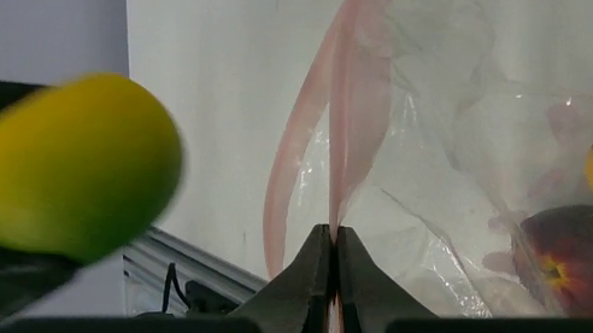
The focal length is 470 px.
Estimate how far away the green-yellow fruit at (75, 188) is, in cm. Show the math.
Physical size ≈ 5.6 cm
Edge pixels: (24, 99), (111, 252)
Size in pixels = sqrt((111 - 24)^2 + (252 - 99)^2) = 176 px
Distance from the camera = focal length * physical size / size in pixels = 470 * 5.6 / 176 = 15.0 cm
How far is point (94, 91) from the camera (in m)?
0.15
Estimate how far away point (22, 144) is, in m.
0.14
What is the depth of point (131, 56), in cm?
70.6
